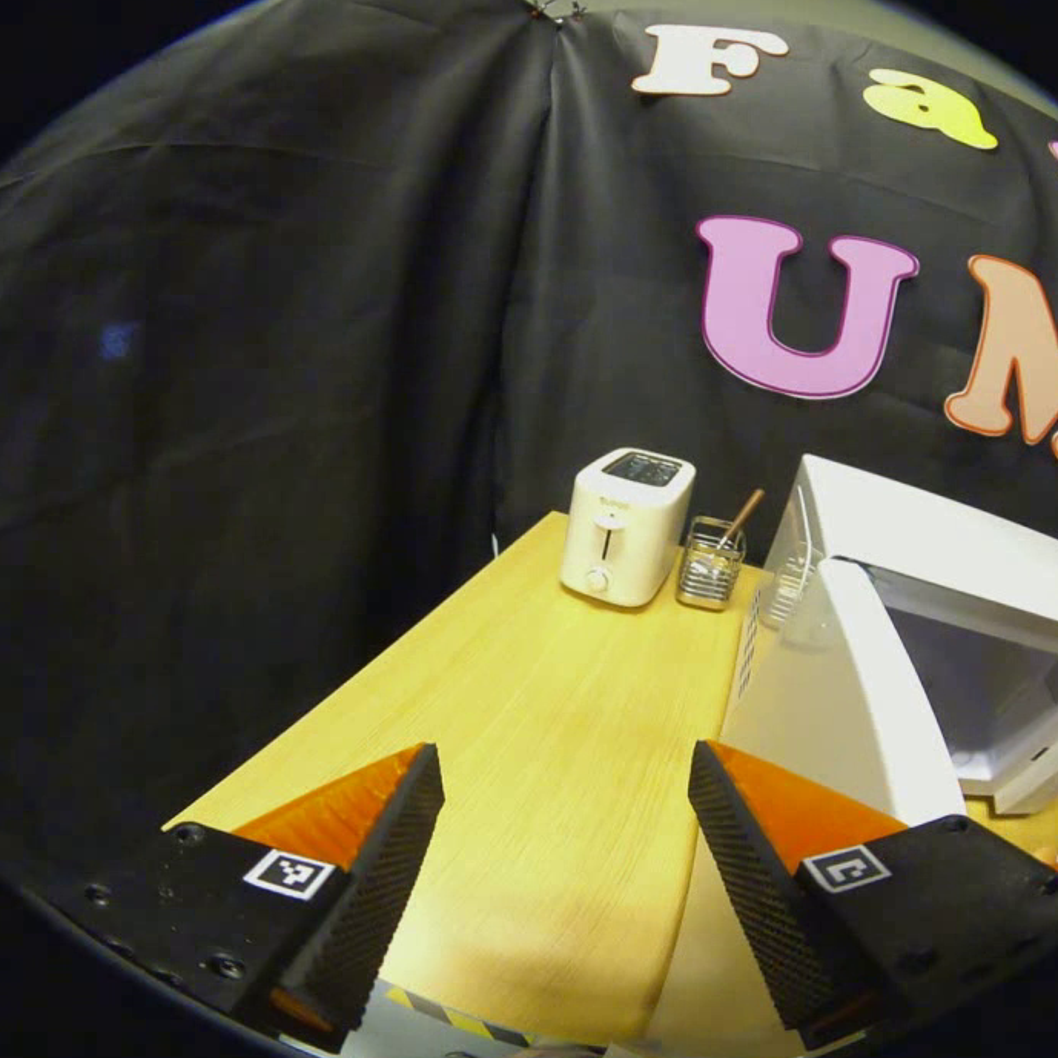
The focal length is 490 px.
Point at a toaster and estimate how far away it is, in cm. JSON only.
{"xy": [630, 524], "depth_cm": 54.4}
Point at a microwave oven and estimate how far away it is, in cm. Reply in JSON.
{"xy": [965, 621], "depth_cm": 23.1}
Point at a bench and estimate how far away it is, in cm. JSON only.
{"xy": [533, 711], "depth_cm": 41.7}
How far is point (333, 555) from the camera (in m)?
0.604
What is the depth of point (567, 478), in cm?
82.8
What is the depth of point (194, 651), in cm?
43.2
